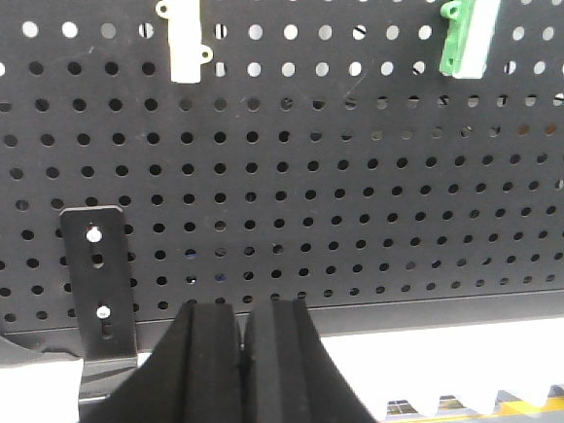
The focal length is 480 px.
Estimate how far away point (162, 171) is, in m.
0.23
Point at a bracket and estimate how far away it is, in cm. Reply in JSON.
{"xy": [93, 235], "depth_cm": 24.0}
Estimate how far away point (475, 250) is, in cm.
28.1
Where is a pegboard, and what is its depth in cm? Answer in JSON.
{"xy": [332, 172], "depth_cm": 24.8}
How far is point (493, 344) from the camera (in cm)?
30.0
